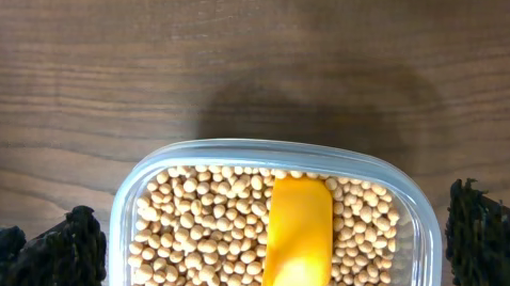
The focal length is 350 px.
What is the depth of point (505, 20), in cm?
21.1
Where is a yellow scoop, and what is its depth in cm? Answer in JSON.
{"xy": [296, 276], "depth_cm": 16.1}
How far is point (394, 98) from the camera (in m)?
0.222
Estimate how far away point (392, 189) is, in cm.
15.7
